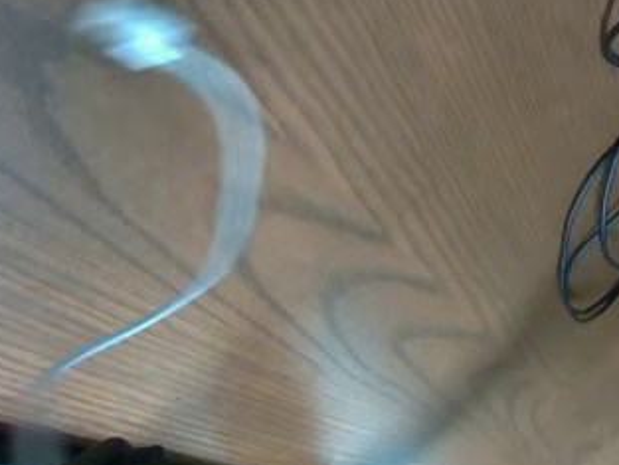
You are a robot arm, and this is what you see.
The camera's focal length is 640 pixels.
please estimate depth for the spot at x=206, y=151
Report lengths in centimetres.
28.0
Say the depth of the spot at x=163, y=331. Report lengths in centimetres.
34.6
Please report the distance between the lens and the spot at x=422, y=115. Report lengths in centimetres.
31.5
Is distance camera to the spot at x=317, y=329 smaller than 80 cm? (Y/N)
Y
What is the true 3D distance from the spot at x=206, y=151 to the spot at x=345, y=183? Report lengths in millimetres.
75
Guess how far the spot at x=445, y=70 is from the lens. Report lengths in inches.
11.8
